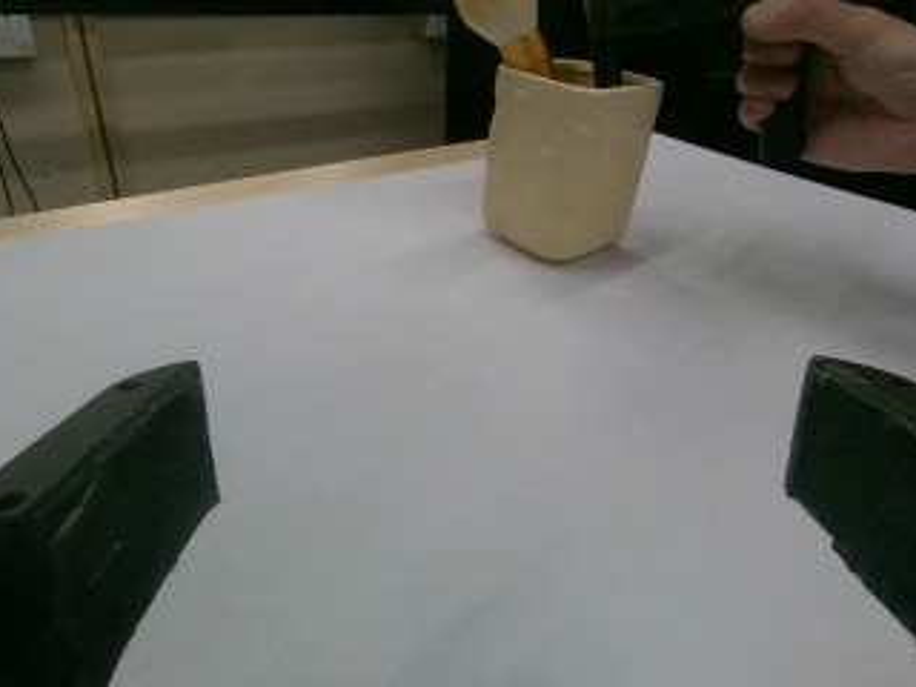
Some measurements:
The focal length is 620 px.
Q: Let's figure out how wide the cream square cup @ 571,130 is. Reply in plain English.
A: Close to 9.9 centimeters.
Q: What's the distance to the cream square cup @ 571,130 from the camera position? Reply in plain English.
A: 34.9 centimeters or so.
Q: Depth estimate for the small brush @ 508,35, please. Reply in plain English.
A: 35.2 centimeters or so.
